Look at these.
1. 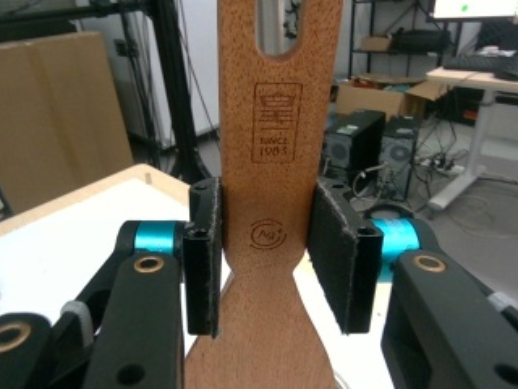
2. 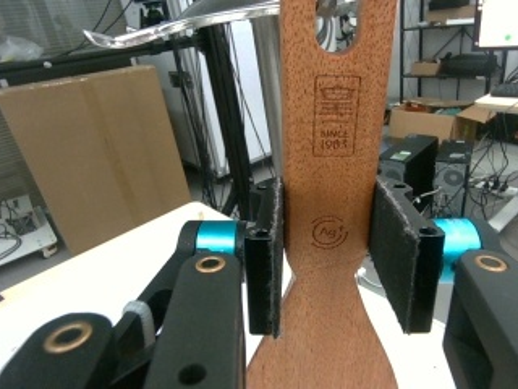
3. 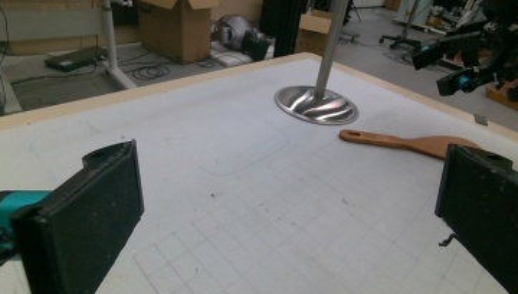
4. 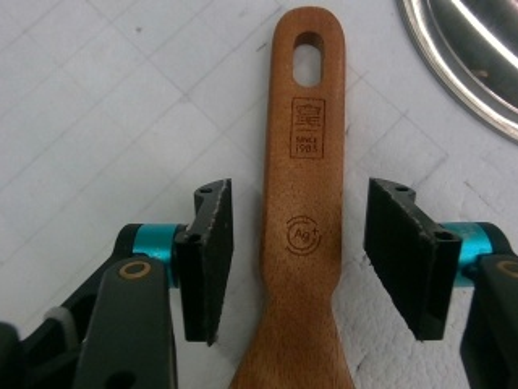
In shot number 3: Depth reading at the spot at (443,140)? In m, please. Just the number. 0.49
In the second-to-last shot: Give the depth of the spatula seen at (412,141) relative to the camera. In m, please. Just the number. 0.47
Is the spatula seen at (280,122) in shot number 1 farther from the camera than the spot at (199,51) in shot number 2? No.
